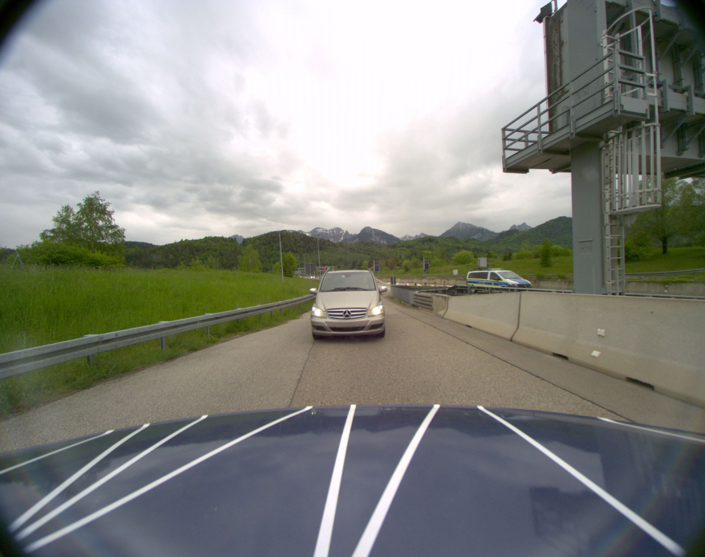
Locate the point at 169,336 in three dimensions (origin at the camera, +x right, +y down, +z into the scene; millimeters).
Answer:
(-4006, 1203, 5362)

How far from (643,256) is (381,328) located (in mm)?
49817

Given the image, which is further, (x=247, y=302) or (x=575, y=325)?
(x=247, y=302)

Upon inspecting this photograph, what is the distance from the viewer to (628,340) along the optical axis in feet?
11.5

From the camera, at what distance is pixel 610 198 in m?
5.93

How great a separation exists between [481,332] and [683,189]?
4660 centimetres

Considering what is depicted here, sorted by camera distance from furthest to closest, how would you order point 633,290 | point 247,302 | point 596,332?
1. point 633,290
2. point 247,302
3. point 596,332

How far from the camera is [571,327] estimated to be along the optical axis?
438 centimetres

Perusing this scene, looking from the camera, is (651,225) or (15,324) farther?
(651,225)

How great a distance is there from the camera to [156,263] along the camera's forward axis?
33528mm

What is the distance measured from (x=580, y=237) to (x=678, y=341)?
465cm

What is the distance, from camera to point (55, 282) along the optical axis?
891 cm

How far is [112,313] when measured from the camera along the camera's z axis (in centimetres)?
746

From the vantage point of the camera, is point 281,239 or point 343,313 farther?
point 281,239

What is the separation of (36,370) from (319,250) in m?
48.2

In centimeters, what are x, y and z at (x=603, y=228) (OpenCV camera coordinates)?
(621, -132, 616)

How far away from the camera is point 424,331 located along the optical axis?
765cm

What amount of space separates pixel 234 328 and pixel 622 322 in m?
8.81

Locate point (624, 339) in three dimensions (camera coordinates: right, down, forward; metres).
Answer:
(3.86, 0.83, 3.52)

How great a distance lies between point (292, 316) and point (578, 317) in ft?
31.5

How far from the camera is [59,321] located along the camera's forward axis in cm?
600

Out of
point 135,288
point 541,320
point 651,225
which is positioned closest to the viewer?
point 541,320

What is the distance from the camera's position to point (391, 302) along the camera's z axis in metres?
17.3
